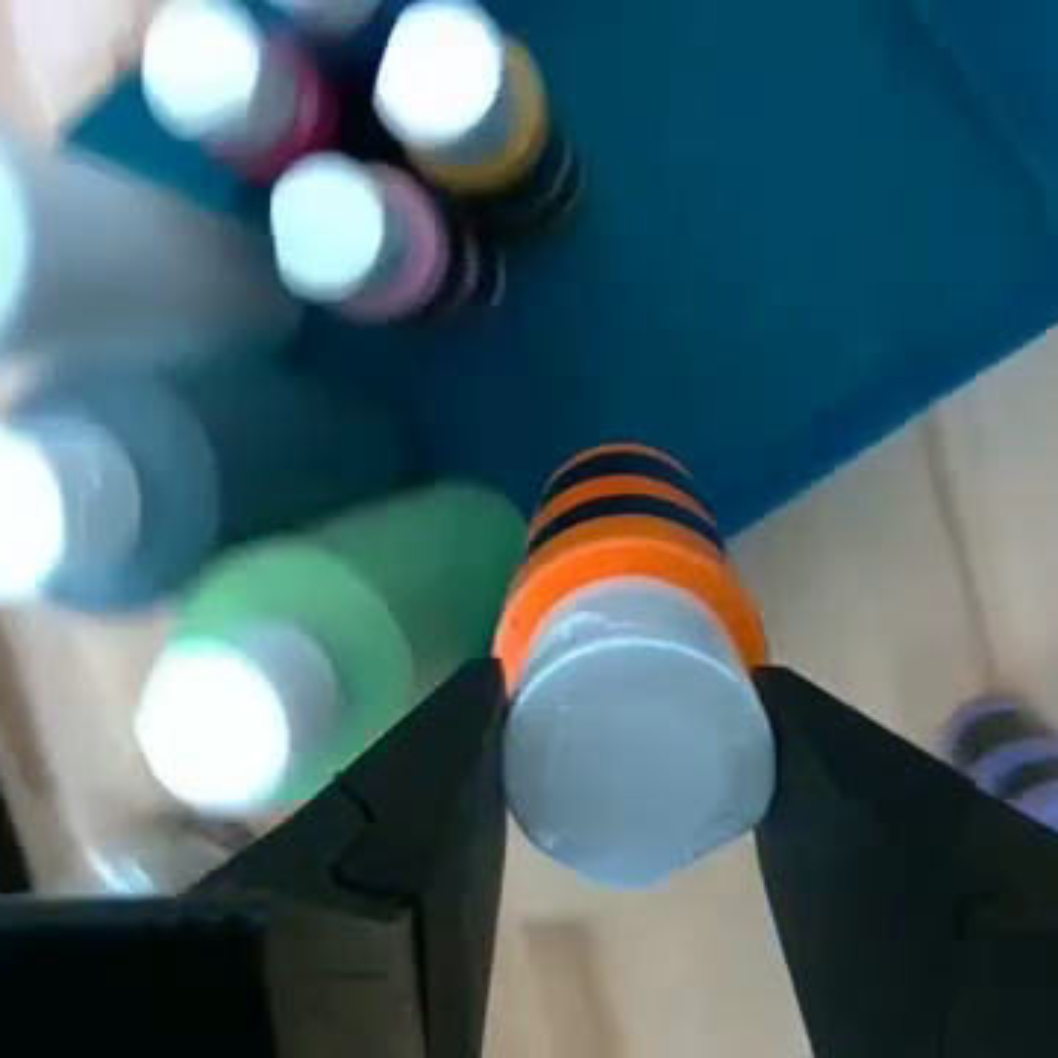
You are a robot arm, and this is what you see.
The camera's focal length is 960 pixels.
[request] Hey, how wide's the white cap near 245,700?
a. 20 mm b. 54 mm c. 33 mm
[reply] c
[request] From the camera, how far is the orange-banded bottle near 630,633?
a. 90 mm b. 160 mm
[reply] a
